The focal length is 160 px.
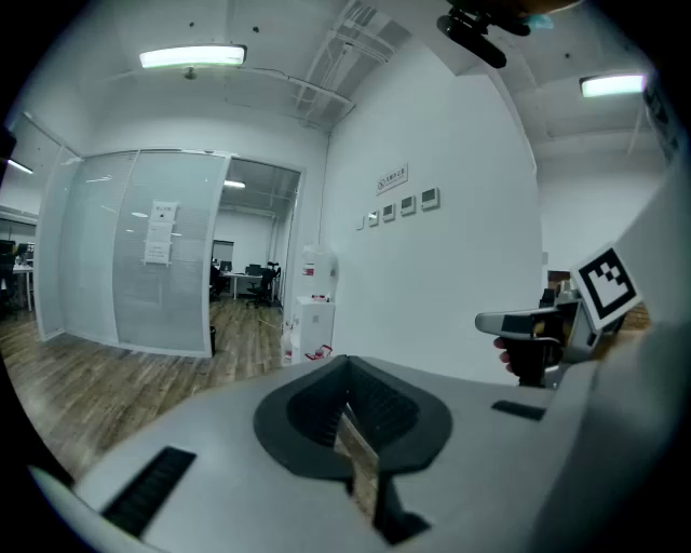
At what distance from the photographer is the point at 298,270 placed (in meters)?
1.898

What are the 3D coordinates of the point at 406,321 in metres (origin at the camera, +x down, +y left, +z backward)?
(0.211, -0.293, -0.734)

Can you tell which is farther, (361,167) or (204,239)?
(204,239)

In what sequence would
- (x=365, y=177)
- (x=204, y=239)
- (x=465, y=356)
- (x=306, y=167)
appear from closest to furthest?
(x=465, y=356)
(x=365, y=177)
(x=204, y=239)
(x=306, y=167)

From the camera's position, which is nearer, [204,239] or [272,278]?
[204,239]

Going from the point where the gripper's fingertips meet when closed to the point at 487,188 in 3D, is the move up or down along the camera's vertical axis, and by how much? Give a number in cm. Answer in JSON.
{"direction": "up", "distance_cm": 36.7}

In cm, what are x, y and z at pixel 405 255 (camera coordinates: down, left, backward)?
(-10.6, -29.8, -77.0)

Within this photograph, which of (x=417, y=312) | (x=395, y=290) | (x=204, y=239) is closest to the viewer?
(x=417, y=312)

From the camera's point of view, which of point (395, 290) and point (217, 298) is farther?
point (217, 298)

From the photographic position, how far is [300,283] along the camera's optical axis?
1.915 m

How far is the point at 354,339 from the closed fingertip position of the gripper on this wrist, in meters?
1.053

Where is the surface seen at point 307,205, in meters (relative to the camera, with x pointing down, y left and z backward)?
(-0.884, 0.462, -1.907)

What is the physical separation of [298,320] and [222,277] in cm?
418.8

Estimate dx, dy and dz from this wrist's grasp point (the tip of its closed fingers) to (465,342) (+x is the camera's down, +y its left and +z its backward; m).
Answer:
(0.181, -0.421, -0.369)

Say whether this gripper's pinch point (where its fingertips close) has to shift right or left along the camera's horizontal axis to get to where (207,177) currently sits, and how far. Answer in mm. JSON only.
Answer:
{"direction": "left", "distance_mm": 1549}

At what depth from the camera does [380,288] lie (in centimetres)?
91.1

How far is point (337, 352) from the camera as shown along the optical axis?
128.4 cm

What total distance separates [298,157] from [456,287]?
2.294m

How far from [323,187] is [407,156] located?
1364 mm

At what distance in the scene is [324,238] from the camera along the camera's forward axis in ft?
5.597

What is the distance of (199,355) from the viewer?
4.662 ft

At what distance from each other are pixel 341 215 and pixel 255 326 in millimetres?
2554

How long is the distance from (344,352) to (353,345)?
0.147m

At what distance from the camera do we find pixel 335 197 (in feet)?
5.111

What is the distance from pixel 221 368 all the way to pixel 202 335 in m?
0.451

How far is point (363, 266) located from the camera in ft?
3.503

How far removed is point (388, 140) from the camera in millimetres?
898
